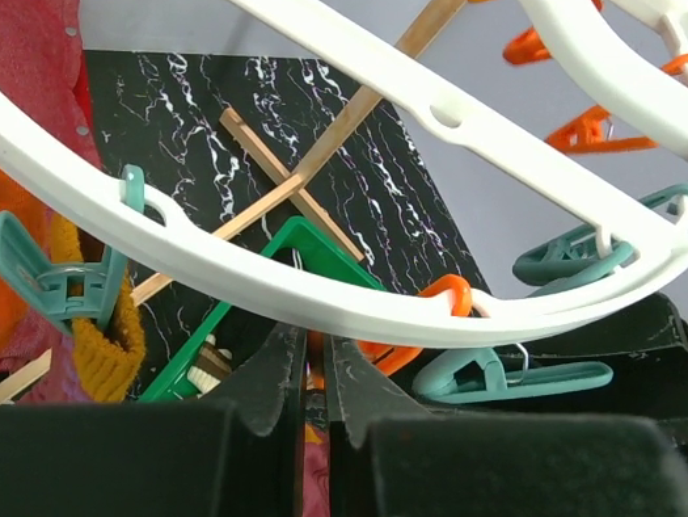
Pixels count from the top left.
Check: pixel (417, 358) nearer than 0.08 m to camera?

nope

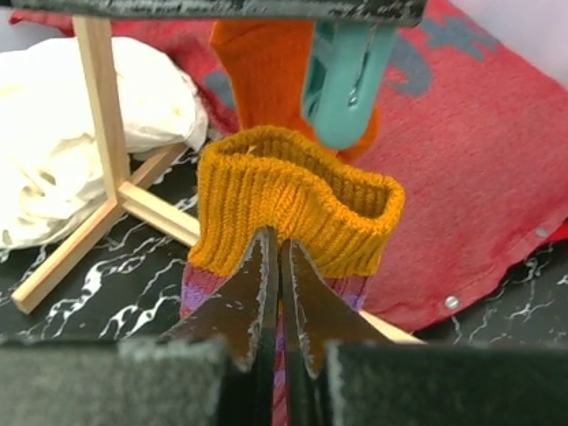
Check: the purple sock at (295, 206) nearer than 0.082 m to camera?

nope

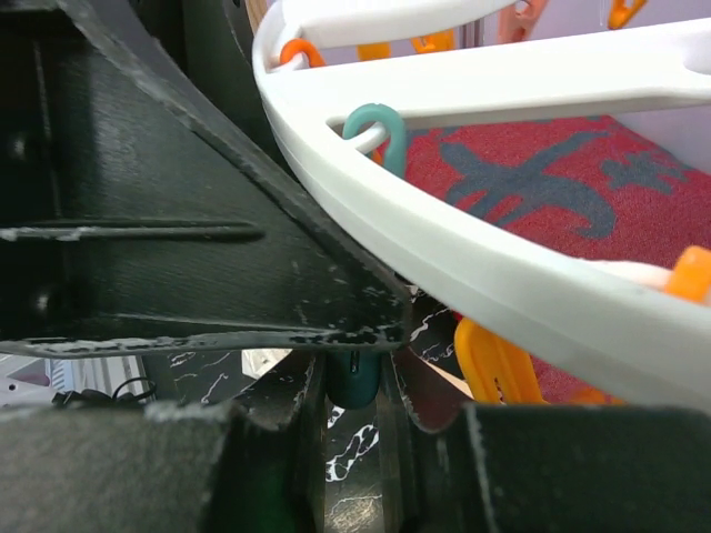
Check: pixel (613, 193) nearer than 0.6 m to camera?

yep

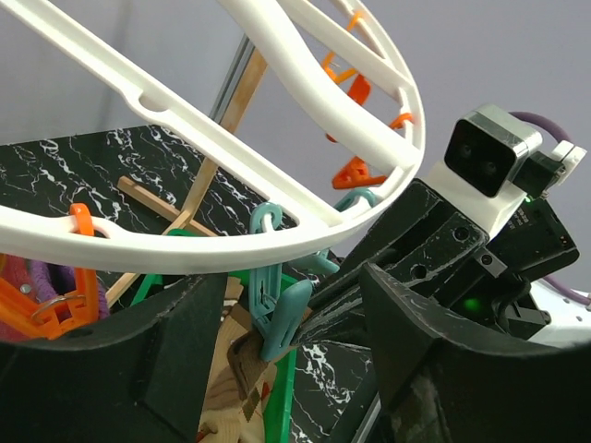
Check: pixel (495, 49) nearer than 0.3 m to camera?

nope

